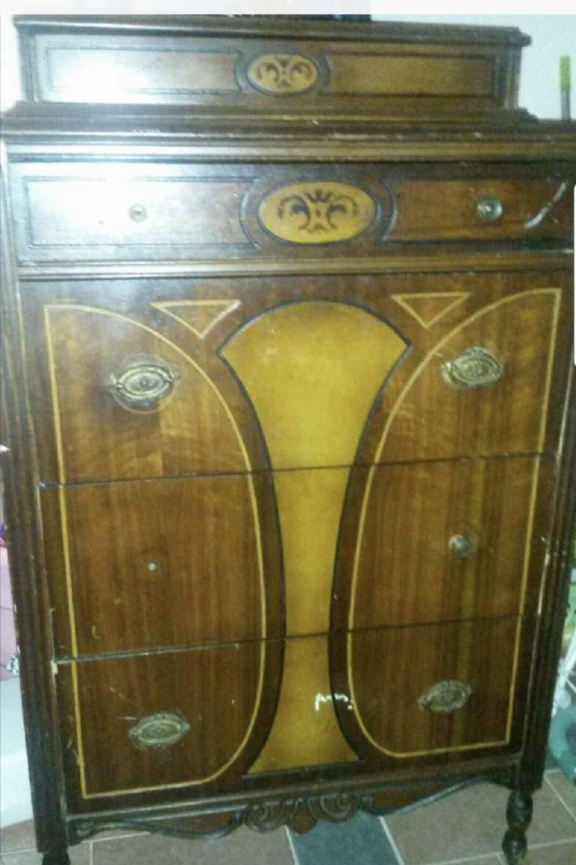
What's the 3D distance the bottom drawer @ (289,710) to the middle drawer @ (294,553)? (in meters) A rough figure will do. Format: JSON
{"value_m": 0.3}
Find the distance between the surface at (408,406) and the camera. (in meters) A rough figure will do. Format: JSON
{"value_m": 1.9}
At what distance from the camera does the middle drawer @ (294,553) appear? (in meters) A rough figure will do. Format: JSON
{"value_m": 1.9}
How far does the camera sit from the surface at (250,52)? (in meters) A rough figure will do. Format: JSON
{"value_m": 1.9}
How far away does the top drawer @ (272,210) sit from the point where this was shot? (in meters) A rough figure will do. Format: JSON
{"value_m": 1.8}
